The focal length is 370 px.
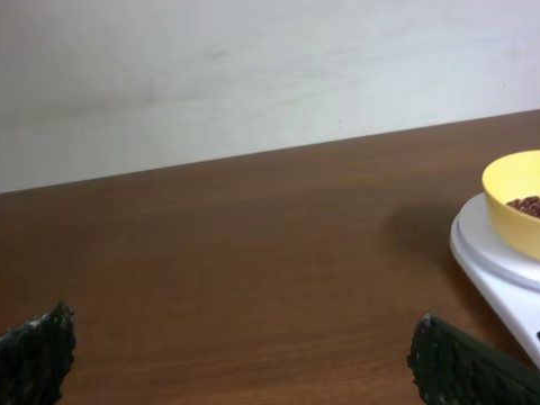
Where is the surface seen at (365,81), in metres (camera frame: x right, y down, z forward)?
(0.150, -0.191, 0.587)

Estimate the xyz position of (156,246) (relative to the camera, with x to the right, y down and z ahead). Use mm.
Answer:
(-139, 55, 442)

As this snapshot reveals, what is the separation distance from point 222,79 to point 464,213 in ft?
1.280

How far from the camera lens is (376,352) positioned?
28.8cm

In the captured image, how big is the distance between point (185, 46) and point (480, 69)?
461mm

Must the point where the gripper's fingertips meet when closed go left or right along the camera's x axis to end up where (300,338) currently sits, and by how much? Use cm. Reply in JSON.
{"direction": "right", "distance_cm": 3.2}

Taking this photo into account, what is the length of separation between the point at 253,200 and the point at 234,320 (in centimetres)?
20.7

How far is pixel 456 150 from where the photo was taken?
21.74 inches

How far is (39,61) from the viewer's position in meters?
0.533

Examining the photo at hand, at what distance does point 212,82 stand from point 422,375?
54.3 cm

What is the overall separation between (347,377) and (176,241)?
0.260m

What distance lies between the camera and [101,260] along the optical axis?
434 mm

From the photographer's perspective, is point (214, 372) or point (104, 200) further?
point (104, 200)

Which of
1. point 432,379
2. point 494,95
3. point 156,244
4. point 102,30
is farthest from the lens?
point 494,95

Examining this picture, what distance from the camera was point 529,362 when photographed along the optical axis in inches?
10.54

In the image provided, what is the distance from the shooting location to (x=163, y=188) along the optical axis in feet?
1.880

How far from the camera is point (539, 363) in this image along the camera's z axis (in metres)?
0.252

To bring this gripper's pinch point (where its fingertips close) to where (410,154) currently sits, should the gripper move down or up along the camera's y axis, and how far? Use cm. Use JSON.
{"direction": "up", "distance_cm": 10.6}

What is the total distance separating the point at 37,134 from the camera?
59.2 cm

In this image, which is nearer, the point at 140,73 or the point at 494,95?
the point at 140,73

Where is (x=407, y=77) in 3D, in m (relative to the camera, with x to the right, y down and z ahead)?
(0.216, -0.198, 0.587)

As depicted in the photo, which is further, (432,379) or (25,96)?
(25,96)

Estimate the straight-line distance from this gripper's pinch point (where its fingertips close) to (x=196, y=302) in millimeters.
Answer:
277

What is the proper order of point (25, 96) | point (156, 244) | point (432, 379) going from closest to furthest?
point (432, 379)
point (156, 244)
point (25, 96)

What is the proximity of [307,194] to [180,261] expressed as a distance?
19.4cm

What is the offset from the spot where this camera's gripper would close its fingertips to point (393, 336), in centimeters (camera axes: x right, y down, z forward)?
(10.5, 7.4, 20.3)

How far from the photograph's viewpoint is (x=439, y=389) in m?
0.088
